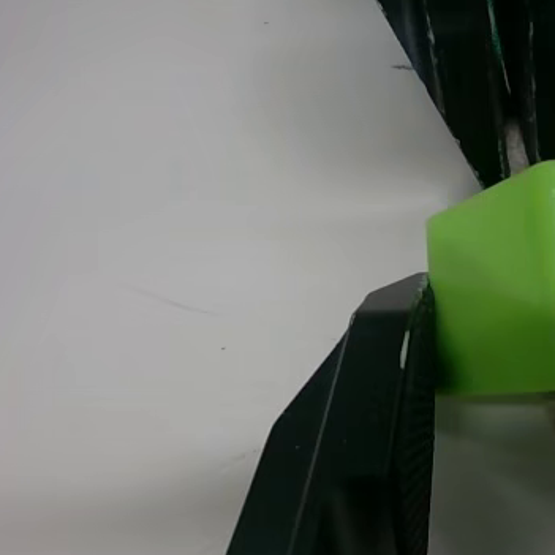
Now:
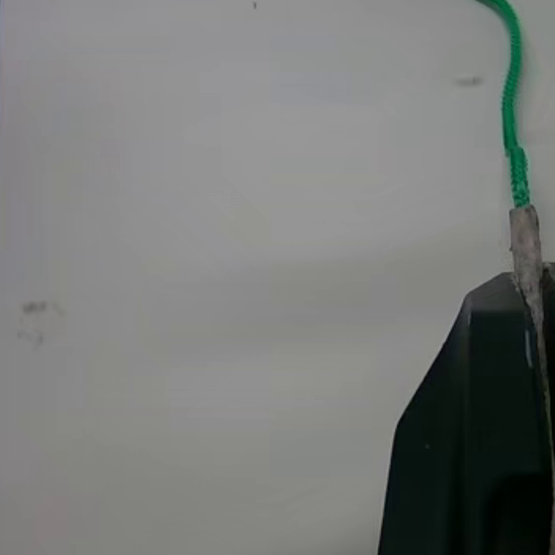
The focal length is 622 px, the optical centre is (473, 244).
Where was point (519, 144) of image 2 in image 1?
moved
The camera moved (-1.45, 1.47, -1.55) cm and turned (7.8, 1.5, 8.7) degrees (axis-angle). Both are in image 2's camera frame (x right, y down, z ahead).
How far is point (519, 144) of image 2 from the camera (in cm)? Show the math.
In image 1: it moved, so can't triangulate
Estimated depth ≈ 12.0 cm
